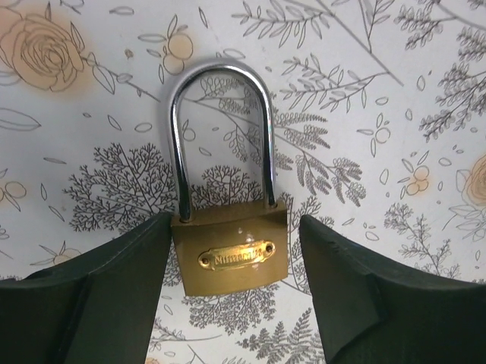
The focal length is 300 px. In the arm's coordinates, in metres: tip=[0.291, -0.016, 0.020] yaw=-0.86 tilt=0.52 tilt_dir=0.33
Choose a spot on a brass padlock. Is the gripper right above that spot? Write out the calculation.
Brass padlock: at (231, 249)
Where the gripper would land: (234, 220)
Gap right in the image ≈ -0.004 m
Gap up in the image ≈ -0.009 m
Image right, in the arm's axes = (cos(yaw), sin(yaw)) = (cos(-0.86), sin(-0.86)) = (0.652, -0.758)
Image up, in the arm's axes = (-sin(yaw), cos(yaw)) = (0.758, 0.652)
Move = gap right * image right + gap up * image up = -0.004 * (0.652, -0.758) + (-0.009) * (0.758, 0.652) = (-0.009, -0.003) m
New position = tip + move = (0.291, -0.016) + (-0.009, -0.003) = (0.282, -0.019) m
Distance to move = sqrt((-0.009)^2 + (-0.003)^2) = 0.009 m
Lined up (within 0.02 m)? 0.009 < 0.02, so yes
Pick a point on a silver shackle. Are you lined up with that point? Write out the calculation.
Silver shackle: at (218, 64)
Where the gripper would land: (234, 220)
Gap right in the image ≈ -0.006 m
Gap up in the image ≈ 0.073 m
Image right, in the arm's axes = (cos(yaw), sin(yaw)) = (cos(-0.86), sin(-0.86)) = (0.652, -0.758)
Image up, in the arm's axes = (-sin(yaw), cos(yaw)) = (0.758, 0.652)
Move = gap right * image right + gap up * image up = -0.006 * (0.652, -0.758) + 0.073 * (0.758, 0.652) = (0.051, 0.052) m
New position = tip + move = (0.291, -0.016) + (0.051, 0.052) = (0.342, 0.036) m
Distance to move = sqrt(0.051^2 + 0.052^2) = 0.073 m
Lined up (within 0.02 m)? 0.073 >= 0.02, so no
